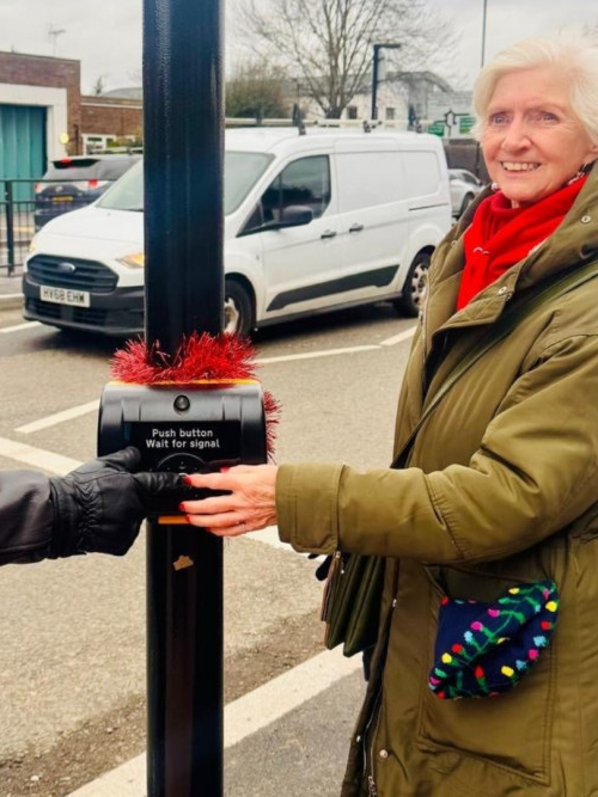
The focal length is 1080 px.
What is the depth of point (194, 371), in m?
1.82
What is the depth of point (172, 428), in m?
1.75
